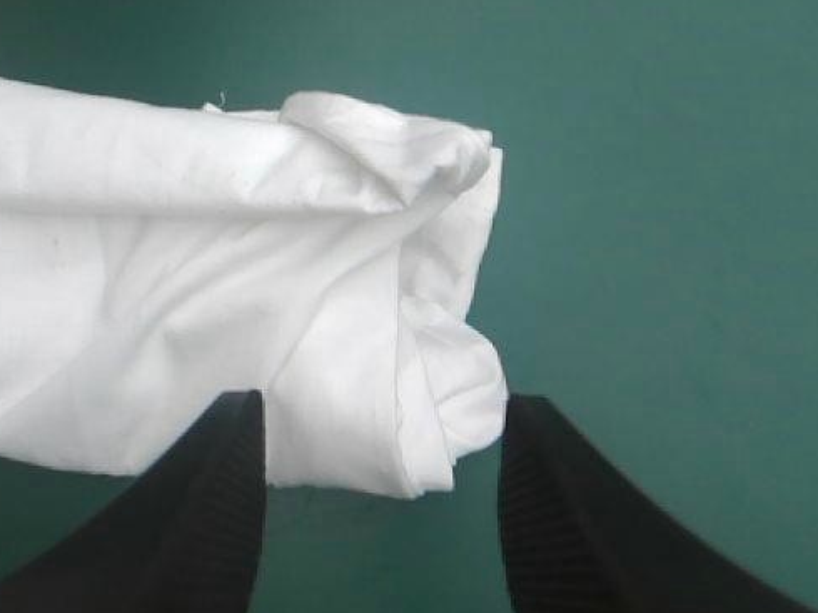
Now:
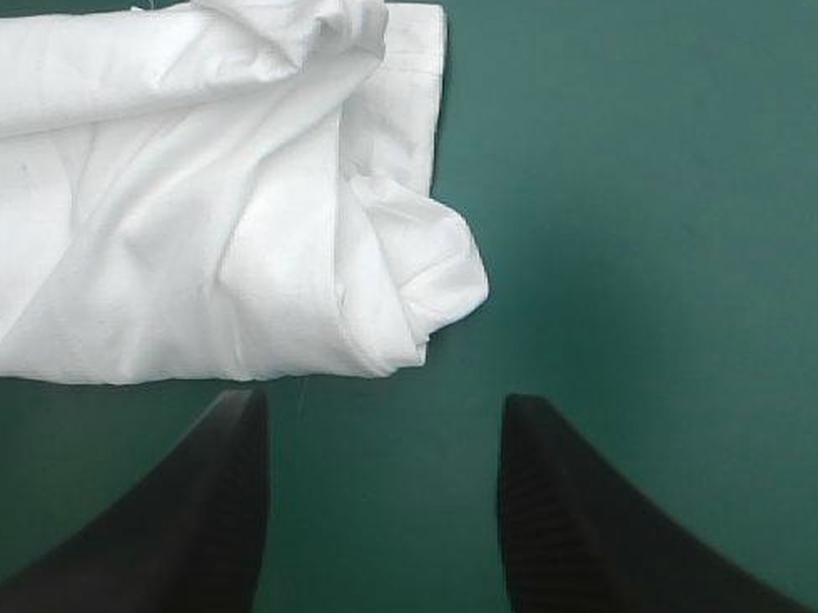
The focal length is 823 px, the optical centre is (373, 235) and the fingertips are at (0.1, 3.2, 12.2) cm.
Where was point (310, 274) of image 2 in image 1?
[370, 396]
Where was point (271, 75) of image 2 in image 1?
[377, 208]
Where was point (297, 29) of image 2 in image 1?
[415, 172]
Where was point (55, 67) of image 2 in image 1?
[129, 156]
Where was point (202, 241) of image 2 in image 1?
[263, 350]
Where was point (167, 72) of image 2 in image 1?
[260, 185]
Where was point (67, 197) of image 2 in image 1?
[101, 281]
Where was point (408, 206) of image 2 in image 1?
[449, 331]
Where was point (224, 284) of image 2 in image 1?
[277, 394]
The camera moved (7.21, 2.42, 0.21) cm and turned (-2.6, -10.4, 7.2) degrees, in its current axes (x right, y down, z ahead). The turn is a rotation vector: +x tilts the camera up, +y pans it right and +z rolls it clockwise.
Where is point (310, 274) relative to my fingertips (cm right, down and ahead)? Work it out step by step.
In image 1: (370, 396)
Lens distortion: small
Without the rotation = (370, 396) rotated by (2.6, 10.4, -7.2) degrees = (538, 350)
Parallax in x = 538 - 310 = 228 px
Pixels from centre = 538 - 373 = 165 px
Depth = (focal length × move right - pixels from centre × move ahead) / parallax = (823 × 7.21 - 165 × 0.21) / 228 = (5933.83 - 34.65) / 228 = 5899.18 / 228 = 25.9 cm
Right of the camera = (x - centre x) × depth / focal length = (310 - 373) × 25.9 / 823 = -2.0 cm
Down from the camera = (y - centre y) × depth / focal length = (274 - 235) × 25.9 / 823 = 1.2 cm
Offset = (right, down, depth) - fingertips = (-2.0, 1.2, 25.9) - (0.1, 3.2, 12.2) = (-2.1, -2.0, 13.7) cm
Between the fingers? no
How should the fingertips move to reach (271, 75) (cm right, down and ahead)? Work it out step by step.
In image 1: (377, 208)
Lens distortion: small
Without the rotation = (377, 208) rotated by (2.6, 10.4, -7.2) degrees = (522, 160)
Parallax in x = 522 - 271 = 251 px
Pixels from centre = 522 - 373 = 149 px
Depth = (focal length × move right - pixels from centre × move ahead) / parallax = (823 × 7.21 - 149 × 0.21) / 251 = (5933.83 - 31.29) / 251 = 5902.54 / 251 = 23.5 cm
Right of the camera = (x - centre x) × depth / focal length = (271 - 373) × 23.5 / 823 = -2.9 cm
Down from the camera = (y - centre y) × depth / focal length = (75 - 235) × 23.5 / 823 = -4.6 cm
Offset = (right, down, depth) - fingertips = (-2.9, -4.6, 23.5) - (0.1, 3.2, 12.2) = (-3.0, -7.8, 11.3) cm
Between the fingers? no
